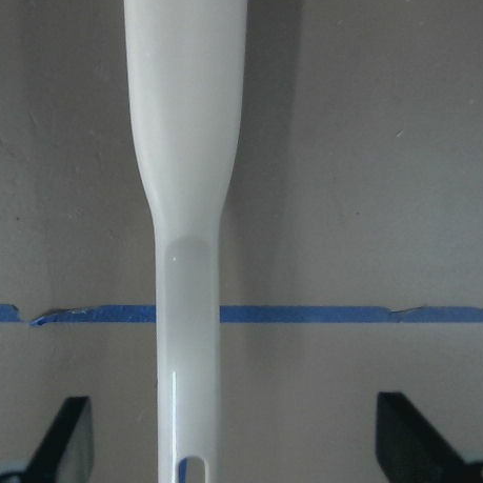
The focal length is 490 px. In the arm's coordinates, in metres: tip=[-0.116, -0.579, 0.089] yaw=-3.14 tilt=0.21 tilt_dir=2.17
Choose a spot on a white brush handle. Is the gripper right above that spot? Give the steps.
White brush handle: pixel (185, 22)
Where the gripper would land: (222, 375)
Gap right in the image ≈ -0.009 m
Gap up in the image ≈ 0.121 m
Image right, in the arm's axes = (cos(yaw), sin(yaw)) = (cos(-3.14), sin(-3.14)) = (-1.000, -0.002)
Image up, in the arm's axes = (-sin(yaw), cos(yaw)) = (0.002, -1.000)
Move = gap right × image right + gap up × image up = -0.009 × (-1.000, -0.002) + 0.121 × (0.002, -1.000) = (0.009, -0.121) m
Target = tip + move = (-0.116, -0.579) + (0.009, -0.121) = (-0.107, -0.700) m
Length of the move = √(0.009² + (-0.121)²) = 0.121 m
Lined up (within 0.02 m)? 0.121 ≥ 0.02, so no
